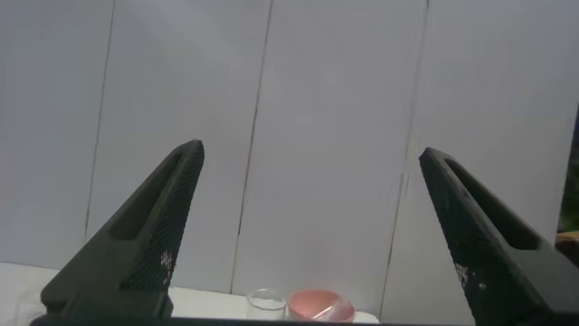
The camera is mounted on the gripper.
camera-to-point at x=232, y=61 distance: 73.4 cm.
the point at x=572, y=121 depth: 72.7 cm.
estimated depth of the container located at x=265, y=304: 74.0 cm.
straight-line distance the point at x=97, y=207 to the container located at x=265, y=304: 50.5 cm.
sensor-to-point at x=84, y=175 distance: 75.7 cm.
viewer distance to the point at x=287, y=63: 73.5 cm.
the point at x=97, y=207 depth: 76.4 cm.
